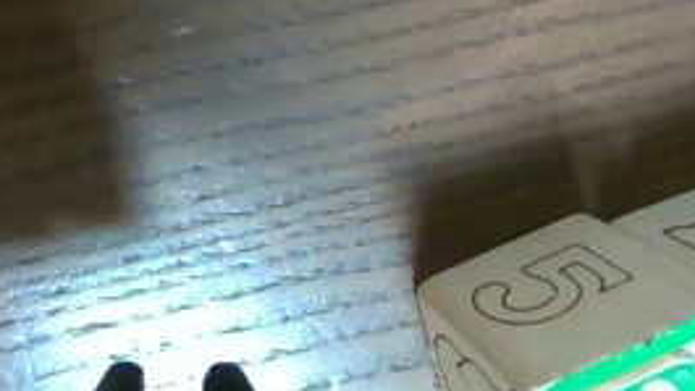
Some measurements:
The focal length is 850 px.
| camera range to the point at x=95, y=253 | 4.5 inches |
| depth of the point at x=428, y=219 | 5.2 inches |
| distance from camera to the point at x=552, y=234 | 5.4 inches |
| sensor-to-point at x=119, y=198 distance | 4.4 inches |
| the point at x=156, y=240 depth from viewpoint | 4.6 inches |
